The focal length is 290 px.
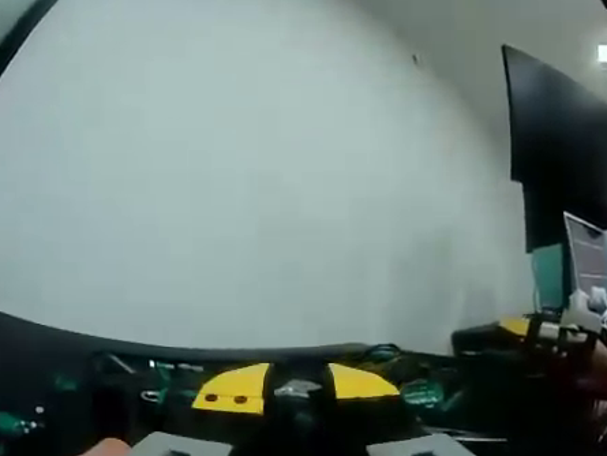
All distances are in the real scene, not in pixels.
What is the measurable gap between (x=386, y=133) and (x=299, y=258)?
68.0 centimetres

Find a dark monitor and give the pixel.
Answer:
[564,156]

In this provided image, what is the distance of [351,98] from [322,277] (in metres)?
0.68

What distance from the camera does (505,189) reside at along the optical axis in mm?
2159

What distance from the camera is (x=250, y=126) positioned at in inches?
29.58

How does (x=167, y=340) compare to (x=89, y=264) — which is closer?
(x=89, y=264)

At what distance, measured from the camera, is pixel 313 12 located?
3.255ft

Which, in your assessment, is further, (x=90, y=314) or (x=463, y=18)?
(x=463, y=18)

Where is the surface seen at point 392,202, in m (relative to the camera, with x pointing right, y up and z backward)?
(0.337, 0.097, -1.061)

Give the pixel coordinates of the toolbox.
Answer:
(273, 381)

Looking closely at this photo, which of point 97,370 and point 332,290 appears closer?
point 97,370

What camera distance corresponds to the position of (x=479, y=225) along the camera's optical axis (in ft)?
5.19

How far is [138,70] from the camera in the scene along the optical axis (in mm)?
575

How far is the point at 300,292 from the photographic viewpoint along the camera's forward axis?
0.77 meters

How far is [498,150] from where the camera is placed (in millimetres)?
2187

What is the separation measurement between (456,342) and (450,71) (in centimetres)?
176.0

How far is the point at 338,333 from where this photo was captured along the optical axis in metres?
0.83

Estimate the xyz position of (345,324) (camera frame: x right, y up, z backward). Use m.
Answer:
(0.130, -0.296, -0.850)

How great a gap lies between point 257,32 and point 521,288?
9.505ft
